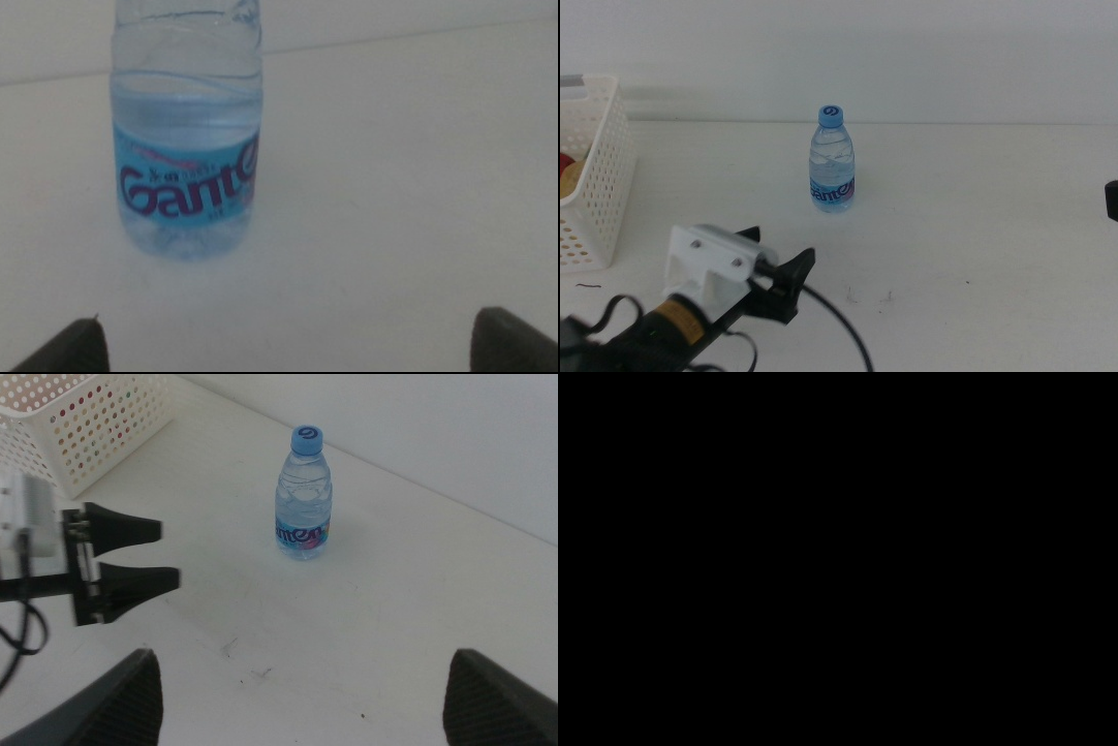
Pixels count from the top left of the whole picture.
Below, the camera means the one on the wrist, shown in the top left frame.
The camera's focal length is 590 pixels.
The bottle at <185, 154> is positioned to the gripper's left.
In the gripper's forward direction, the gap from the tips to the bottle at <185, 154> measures 0.131m.
